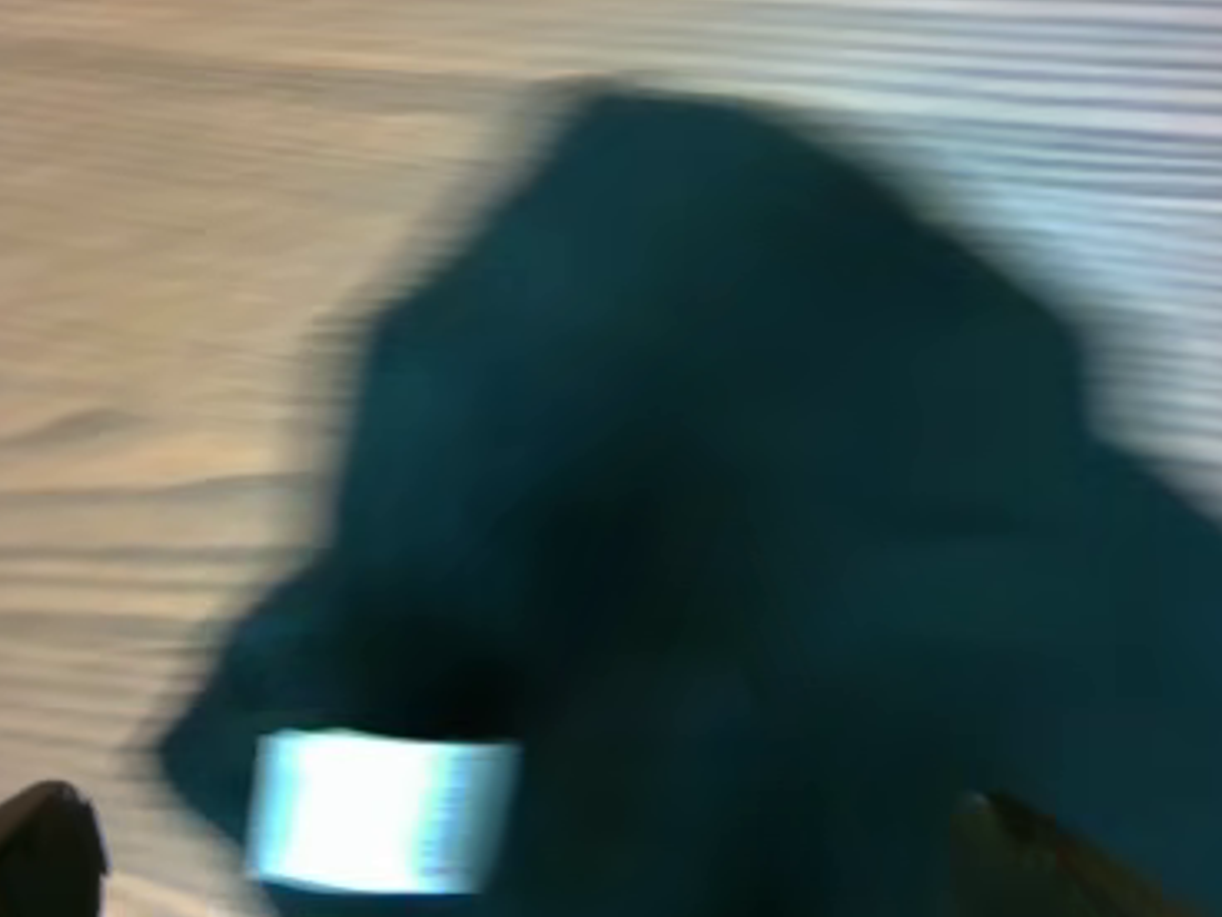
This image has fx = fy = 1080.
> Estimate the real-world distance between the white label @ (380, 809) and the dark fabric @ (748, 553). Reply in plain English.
Straight line: 10.7 centimeters.
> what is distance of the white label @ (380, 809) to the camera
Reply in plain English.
Depth: 25.8 centimeters.
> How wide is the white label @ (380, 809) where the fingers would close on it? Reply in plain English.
Somewhere near 3.8 centimeters.
